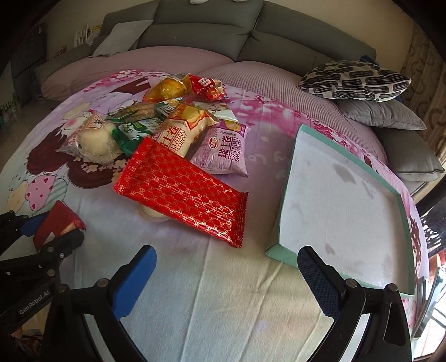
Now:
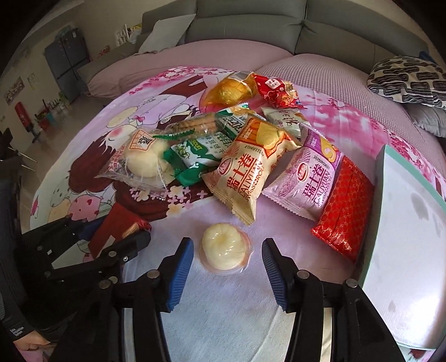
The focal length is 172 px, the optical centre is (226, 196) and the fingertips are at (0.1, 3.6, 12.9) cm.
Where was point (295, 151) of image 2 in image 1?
[209, 128]
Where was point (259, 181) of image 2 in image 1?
[182, 144]
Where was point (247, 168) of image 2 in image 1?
[173, 135]
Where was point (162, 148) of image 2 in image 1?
[111, 128]
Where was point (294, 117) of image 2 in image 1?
[219, 107]
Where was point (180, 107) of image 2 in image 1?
[126, 102]
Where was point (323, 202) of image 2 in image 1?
[238, 157]
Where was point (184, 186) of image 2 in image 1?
[126, 157]
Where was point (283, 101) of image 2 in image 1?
[211, 95]
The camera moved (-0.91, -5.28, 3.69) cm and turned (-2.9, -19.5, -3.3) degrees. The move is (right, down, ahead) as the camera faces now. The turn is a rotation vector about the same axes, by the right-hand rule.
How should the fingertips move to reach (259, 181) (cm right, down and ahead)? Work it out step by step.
Match in image 1: (182, 144)
Lens distortion: small
With the camera's turn undone = (182, 144) rotated by (2.9, 19.5, 3.3) degrees = (245, 135)
Disparity in y = 135 - 181 = -46 px
Pixels from centre = 135 - 196 = -61 px
Depth = (focal length * move down - pixels from centre * move ahead) / disparity = (172 * (-5.28) - (-61) * 3.69) / (-46) = (-908.16 - (-225.09)) / (-46) = -683.07 / (-46) = 14.8 cm
Right of the camera = (x - centre x) * depth / focal length = (259 - 226) * 14.8 / 172 = 2.8 cm
Down from the camera = (y - centre y) * depth / focal length = (181 - 196) * 14.8 / 172 = -1.3 cm
From the fingertips = (right, down, depth) - fingertips = (2.8, -1.3, 14.8) - (0.1, 3.6, 12.9) = (2.7, -4.9, 1.9) cm
Would closing now pinch that exact spot? no
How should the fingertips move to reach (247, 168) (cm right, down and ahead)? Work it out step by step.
Match in image 1: (173, 135)
Lens distortion: too large to triangulate
Depth ≈ 13.6 cm
Right of the camera = (x - centre x) * depth / focal length = (247 - 226) * 13.6 / 172 = 1.7 cm
Down from the camera = (y - centre y) * depth / focal length = (168 - 196) * 13.6 / 172 = -2.2 cm
From the fingertips = (right, down, depth) - fingertips = (1.7, -2.2, 13.6) - (0.1, 3.6, 12.9) = (1.6, -5.8, 0.7) cm
Would closing now pinch that exact spot? no
